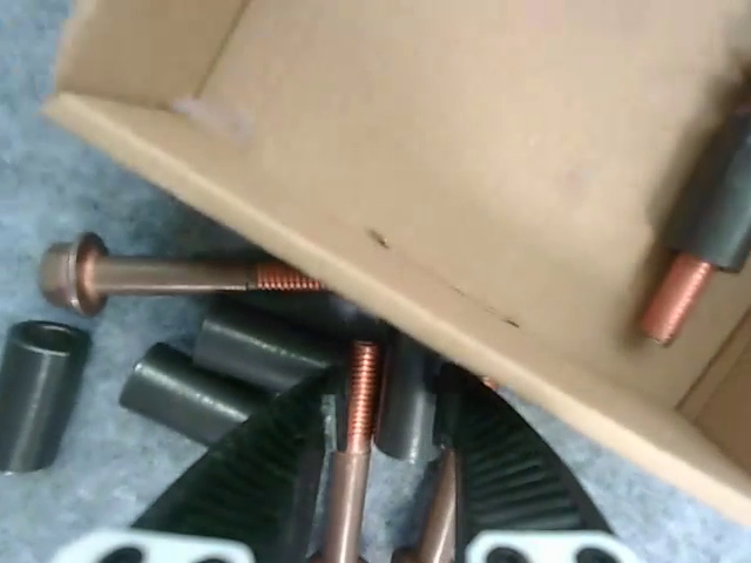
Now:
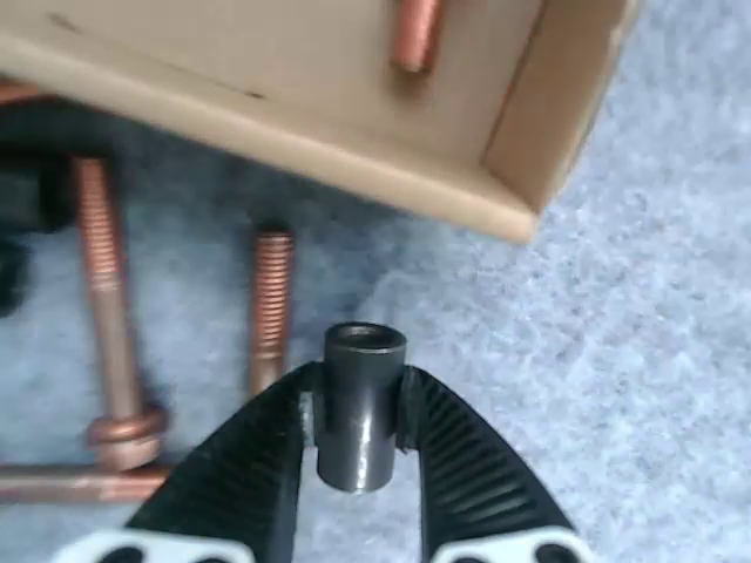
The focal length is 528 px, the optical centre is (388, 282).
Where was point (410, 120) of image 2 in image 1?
[627, 363]
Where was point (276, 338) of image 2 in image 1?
hidden
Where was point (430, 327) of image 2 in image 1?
hidden
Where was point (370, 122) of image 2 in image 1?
[594, 358]
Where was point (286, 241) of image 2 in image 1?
hidden
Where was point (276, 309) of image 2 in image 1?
hidden
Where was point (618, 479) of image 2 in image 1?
out of view
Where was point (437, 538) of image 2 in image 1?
on the gripper
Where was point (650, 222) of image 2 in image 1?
out of view
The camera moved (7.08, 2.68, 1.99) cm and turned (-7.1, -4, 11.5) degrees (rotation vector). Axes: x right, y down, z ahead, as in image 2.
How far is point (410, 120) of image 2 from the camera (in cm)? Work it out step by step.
Same point in image 1: (627, 363)
Lens distortion: small
With the camera's turn undone = (627, 363) rotated by (7.1, 4, -11.5) degrees = (676, 245)
Shift in x = 676 − 410 = 266 px
Pixels from centre = 676 − 388 = 288 px
Depth = (focal length × move right − pixels from centre × move ahead) ÷ shift = (528 × 7.08 − 288 × 1.99) ÷ 266 = (3738.24 − 573.12) ÷ 266 = 3165.12 ÷ 266 = 11.9 cm
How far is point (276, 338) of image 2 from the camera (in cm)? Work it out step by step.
Same point in image 1: hidden, so can't triangulate
Depth by eye ≈ 12.8 cm
